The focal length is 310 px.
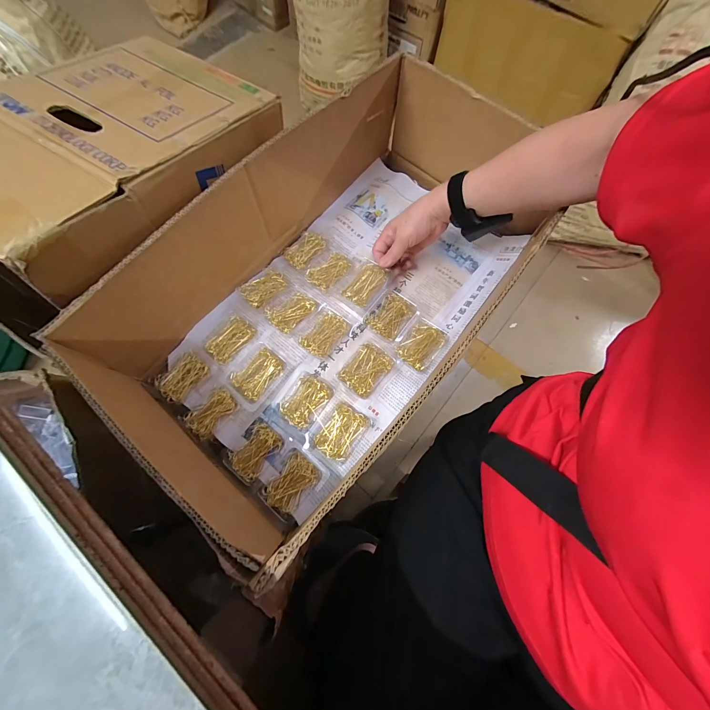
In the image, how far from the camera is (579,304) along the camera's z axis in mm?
1133

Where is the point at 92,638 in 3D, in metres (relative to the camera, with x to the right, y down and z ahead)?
(-0.151, 0.163, 0.180)

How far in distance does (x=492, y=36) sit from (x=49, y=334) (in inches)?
62.99

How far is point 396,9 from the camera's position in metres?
1.31

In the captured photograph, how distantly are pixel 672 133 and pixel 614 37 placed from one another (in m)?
1.12

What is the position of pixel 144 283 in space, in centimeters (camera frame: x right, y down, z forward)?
(-24.0, -8.1, 35.6)

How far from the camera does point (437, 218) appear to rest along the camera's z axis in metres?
0.44

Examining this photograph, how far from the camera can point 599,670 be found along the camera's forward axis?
9.08 inches

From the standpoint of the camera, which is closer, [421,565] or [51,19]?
[421,565]

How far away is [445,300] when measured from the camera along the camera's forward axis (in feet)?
1.66

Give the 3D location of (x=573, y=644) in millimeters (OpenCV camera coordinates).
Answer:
(167, 222, 240)

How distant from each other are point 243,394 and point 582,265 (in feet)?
4.42

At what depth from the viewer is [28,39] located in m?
0.72

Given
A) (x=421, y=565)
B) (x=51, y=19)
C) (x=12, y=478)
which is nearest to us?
(x=12, y=478)

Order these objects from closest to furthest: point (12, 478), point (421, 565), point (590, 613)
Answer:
point (12, 478) → point (590, 613) → point (421, 565)

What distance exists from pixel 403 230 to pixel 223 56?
1.91 metres

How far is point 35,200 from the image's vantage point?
0.37m

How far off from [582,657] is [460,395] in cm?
79.8

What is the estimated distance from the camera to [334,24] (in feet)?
3.60

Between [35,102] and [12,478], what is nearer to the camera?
[12,478]

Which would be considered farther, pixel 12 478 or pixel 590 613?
pixel 590 613

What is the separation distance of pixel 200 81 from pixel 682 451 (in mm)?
755

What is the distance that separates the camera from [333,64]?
3.878 feet
